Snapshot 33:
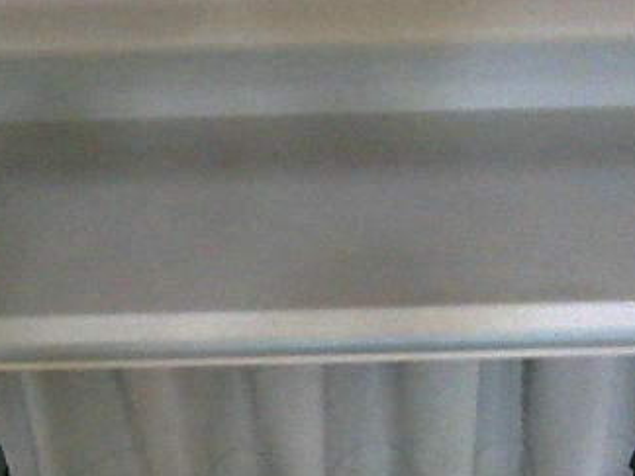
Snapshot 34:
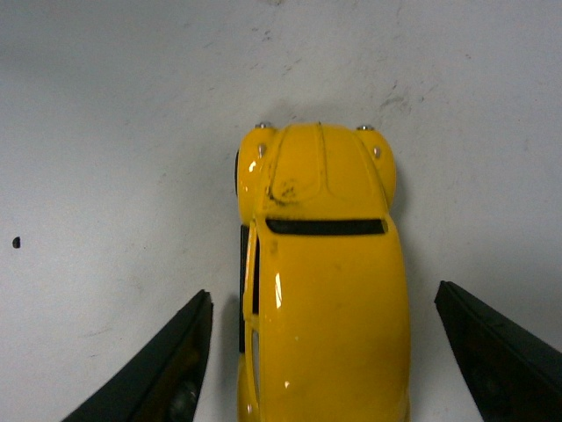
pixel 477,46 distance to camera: 14.4 cm
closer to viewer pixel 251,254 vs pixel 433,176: Pixel 251,254
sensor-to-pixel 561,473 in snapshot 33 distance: 79.7 cm
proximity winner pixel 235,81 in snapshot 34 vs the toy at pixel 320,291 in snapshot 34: The toy at pixel 320,291 in snapshot 34
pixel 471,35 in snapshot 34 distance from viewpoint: 14.5 cm
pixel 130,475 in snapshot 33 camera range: 78.0 cm
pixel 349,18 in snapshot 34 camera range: 14.1 cm
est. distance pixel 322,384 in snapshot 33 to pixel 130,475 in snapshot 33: 22.0 cm
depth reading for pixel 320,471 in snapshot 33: 78.4 cm
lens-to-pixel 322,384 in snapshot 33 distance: 78.3 cm
